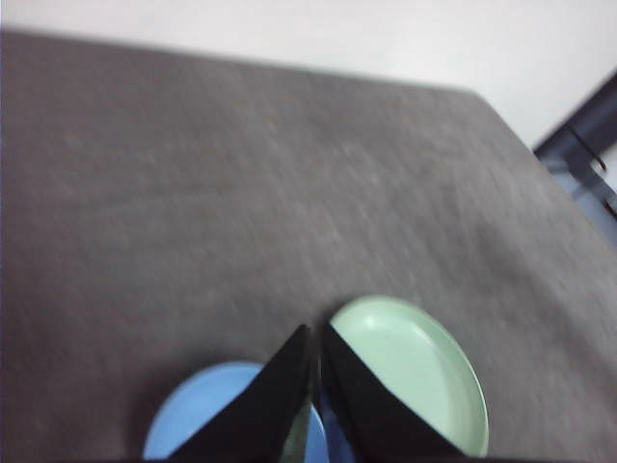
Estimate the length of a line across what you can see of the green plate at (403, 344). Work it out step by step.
Actual size ≈ 19.2 cm
Edge pixels: (357, 299), (488, 430)
Size in the image = √((488 - 357)² + (430 - 299)²) = 185 px
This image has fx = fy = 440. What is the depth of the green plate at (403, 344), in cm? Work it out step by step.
Distance from the camera = focal length · actual size / size in the image = 440 · 19.2 / 185 = 45.7 cm
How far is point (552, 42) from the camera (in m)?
1.07
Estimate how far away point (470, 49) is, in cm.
96.6
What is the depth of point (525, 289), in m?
0.69
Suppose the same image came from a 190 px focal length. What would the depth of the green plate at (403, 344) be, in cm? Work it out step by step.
Distance from the camera = focal length · actual size / size in the image = 190 · 19.2 / 185 = 19.7 cm
